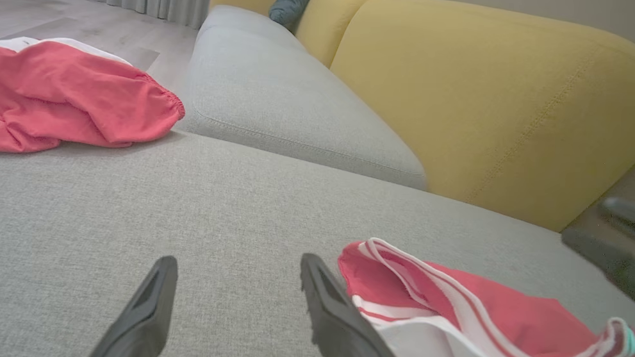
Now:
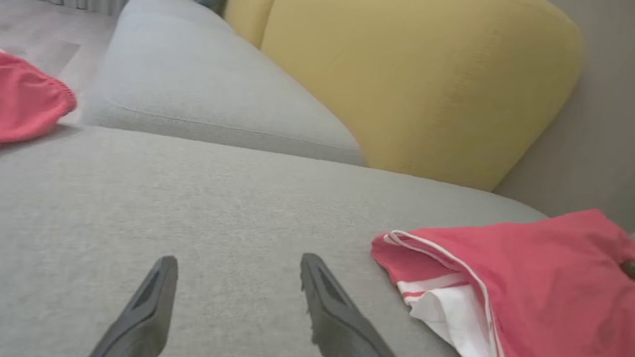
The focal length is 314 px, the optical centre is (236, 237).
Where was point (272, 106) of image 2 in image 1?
[343, 127]
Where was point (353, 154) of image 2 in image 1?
[417, 179]
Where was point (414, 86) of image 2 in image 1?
[489, 119]
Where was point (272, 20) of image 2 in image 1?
[345, 41]
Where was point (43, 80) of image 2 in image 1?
[163, 93]
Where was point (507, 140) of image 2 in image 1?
[581, 181]
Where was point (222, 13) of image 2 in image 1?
[294, 31]
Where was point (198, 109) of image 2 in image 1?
[275, 125]
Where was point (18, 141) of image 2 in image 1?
[143, 141]
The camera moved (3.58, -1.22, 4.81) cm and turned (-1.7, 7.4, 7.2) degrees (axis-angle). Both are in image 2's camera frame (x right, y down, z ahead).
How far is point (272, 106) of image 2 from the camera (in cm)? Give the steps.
In image 1: (343, 127)
Lens distortion: small
Corrected for the turn = (343, 127) rotated by (1.7, -7.4, -7.2) degrees = (286, 110)
Shift in x = 286 - 272 = 14 px
Pixels from centre = 286 - 236 = 50 px
Depth = (focal length * move right - pixels from centre * move ahead) / shift = (314 * 3.58 - 50 * 4.81) / 14 = (1124.12 - 240.5) / 14 = 883.62 / 14 = 63.1 cm
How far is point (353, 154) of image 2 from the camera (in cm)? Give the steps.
In image 1: (417, 179)
Lens distortion: small
Corrected for the turn = (417, 179) rotated by (1.7, -7.4, -7.2) degrees = (359, 155)
Shift in x = 359 - 353 = 6 px, too small to triangulate
Depth: about 66.5 cm
